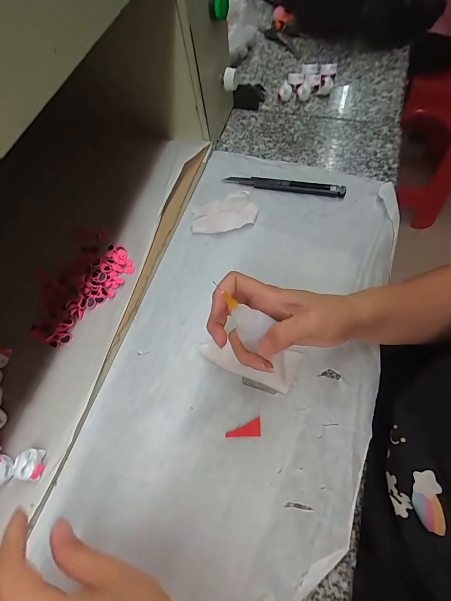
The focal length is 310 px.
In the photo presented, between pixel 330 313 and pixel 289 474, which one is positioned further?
pixel 289 474

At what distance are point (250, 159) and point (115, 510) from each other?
0.44m

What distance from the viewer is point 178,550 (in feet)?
0.86

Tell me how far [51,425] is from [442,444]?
35.0 centimetres

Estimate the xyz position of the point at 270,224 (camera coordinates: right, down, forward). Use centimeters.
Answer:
(5.7, -9.6, 39.5)

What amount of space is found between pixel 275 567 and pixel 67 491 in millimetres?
194

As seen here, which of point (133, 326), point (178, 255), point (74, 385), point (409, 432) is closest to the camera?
point (409, 432)

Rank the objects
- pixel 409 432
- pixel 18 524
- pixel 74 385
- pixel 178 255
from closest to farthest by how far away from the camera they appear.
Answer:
pixel 18 524 → pixel 409 432 → pixel 74 385 → pixel 178 255

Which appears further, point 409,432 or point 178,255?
point 178,255

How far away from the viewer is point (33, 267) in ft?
1.77

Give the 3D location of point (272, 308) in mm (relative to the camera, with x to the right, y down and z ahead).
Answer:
(36, 6, 238)

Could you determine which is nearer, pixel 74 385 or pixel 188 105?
pixel 74 385

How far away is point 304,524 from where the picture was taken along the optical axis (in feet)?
0.86

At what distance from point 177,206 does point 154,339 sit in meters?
0.18

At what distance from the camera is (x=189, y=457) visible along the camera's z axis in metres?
0.29

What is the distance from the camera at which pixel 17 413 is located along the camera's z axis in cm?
31.2

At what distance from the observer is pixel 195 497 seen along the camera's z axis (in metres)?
0.28

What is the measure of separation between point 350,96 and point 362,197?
0.749 ft

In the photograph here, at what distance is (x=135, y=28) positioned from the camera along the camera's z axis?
340mm

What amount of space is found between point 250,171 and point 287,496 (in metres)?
0.38

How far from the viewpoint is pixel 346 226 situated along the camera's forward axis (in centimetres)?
38.2

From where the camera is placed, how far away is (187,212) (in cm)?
40.5

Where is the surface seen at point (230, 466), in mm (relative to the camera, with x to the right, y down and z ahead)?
(5, 150, 283)
